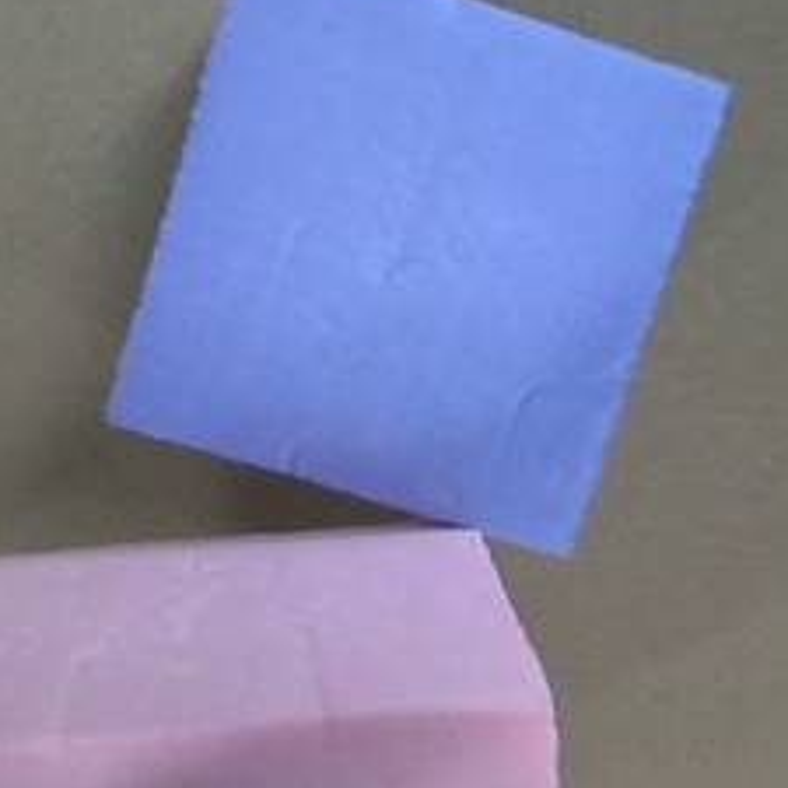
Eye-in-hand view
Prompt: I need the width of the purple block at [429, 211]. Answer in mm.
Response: 57 mm

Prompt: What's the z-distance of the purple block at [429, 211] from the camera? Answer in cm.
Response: 15.4 cm

